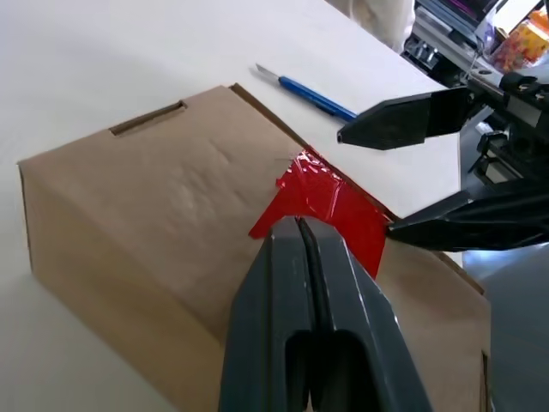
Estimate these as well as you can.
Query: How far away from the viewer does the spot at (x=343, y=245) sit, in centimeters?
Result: around 8.2 cm
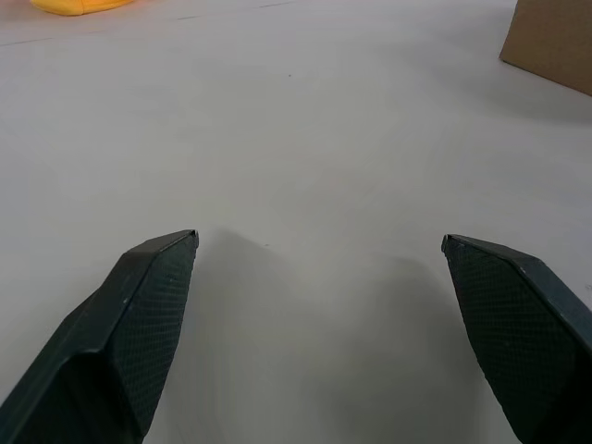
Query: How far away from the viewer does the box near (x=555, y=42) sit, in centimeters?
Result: around 17.6 cm
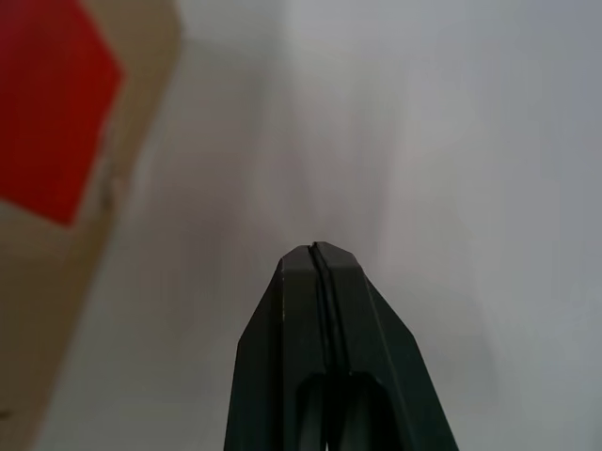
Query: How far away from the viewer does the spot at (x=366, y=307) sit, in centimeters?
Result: around 6.6 cm
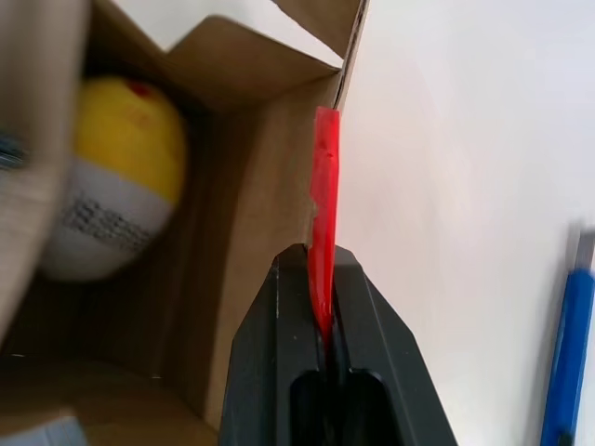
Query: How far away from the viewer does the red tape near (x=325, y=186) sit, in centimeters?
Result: around 6.9 cm
